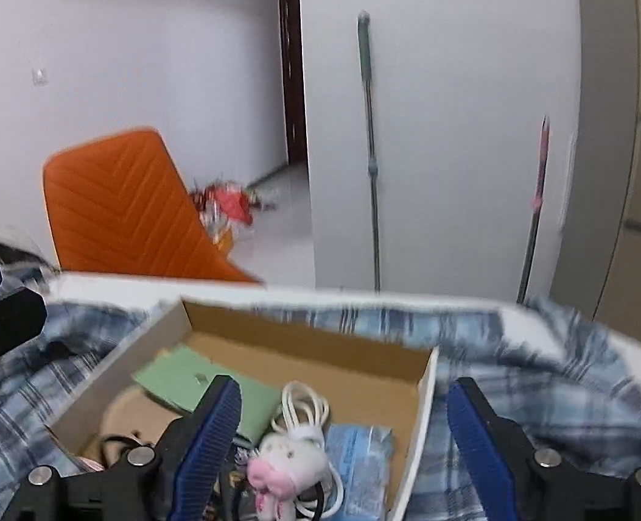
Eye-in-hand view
I want to know how far point column 224, row 150 is from the camera. Give it in cm. Answer in JSON. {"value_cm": 302.3}
Out of point column 371, row 243 and point column 101, row 272, which one is the farther away? Answer in JSON. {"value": "point column 371, row 243"}
does point column 269, row 23 sit closer to the lens than point column 407, row 334 does
Answer in JSON. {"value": false}
depth of point column 221, row 329
Give it in cm. Answer in JSON. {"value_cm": 33.8}
Distance of point column 105, row 334 from the lens (cm)? Answer in JSON. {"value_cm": 31.3}
